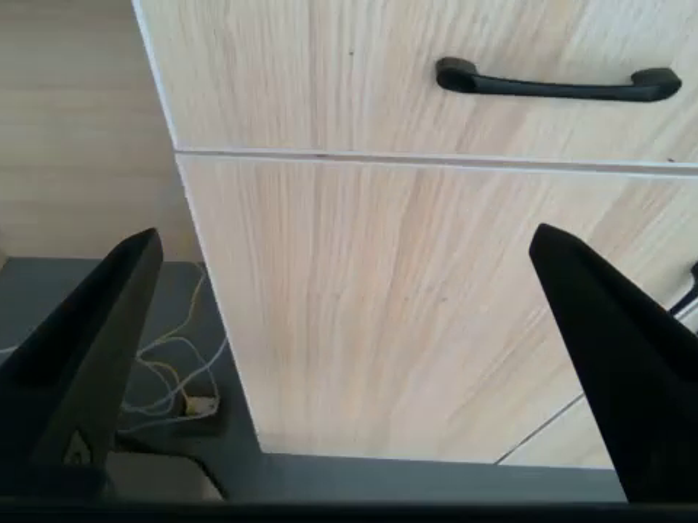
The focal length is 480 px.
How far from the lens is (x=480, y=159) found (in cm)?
34.9

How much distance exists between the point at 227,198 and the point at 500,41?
8.57 inches

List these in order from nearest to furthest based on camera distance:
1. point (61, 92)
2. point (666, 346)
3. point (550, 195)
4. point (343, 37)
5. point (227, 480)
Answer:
point (666, 346), point (343, 37), point (550, 195), point (61, 92), point (227, 480)

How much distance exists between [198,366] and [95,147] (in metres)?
0.507

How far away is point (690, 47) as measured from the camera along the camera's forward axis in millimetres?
284

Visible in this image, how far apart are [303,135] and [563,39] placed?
162mm

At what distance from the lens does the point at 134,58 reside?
73.2 centimetres

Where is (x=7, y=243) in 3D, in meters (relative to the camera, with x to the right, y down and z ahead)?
(-0.834, -0.044, 1.104)

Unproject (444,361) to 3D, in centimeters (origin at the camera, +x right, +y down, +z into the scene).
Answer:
(12.4, 13.2, 63.7)

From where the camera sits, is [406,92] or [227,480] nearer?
[406,92]

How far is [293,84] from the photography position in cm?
28.4

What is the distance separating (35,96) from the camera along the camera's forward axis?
0.784 m

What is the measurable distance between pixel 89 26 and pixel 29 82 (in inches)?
6.68

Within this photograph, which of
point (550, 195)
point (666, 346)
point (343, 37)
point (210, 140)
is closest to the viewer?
point (666, 346)

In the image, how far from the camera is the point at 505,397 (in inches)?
28.64

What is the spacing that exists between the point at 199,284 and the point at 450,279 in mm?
799

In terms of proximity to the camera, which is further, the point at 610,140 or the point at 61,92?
the point at 61,92

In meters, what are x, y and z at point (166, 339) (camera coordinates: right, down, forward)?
(-0.417, 0.178, 1.061)

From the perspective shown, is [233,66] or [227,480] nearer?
[233,66]

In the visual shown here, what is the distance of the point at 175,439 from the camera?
96.9 centimetres

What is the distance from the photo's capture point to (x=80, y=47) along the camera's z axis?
0.715 m

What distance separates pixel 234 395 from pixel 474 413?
50.8 cm

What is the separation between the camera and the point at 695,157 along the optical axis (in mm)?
364
